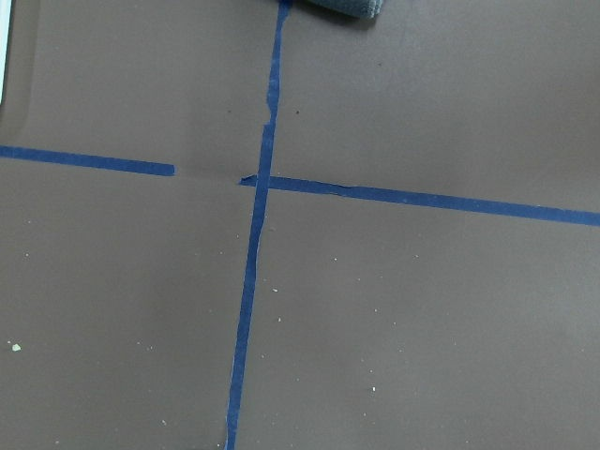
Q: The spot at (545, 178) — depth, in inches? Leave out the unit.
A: 13.1
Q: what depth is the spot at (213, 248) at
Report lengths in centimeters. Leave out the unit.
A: 35.0
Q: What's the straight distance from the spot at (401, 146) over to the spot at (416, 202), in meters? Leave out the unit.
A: 0.045
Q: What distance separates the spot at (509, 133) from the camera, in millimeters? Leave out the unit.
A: 334
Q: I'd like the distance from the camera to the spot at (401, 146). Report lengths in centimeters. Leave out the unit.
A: 34.0
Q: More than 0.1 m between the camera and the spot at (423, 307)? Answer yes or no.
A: Yes
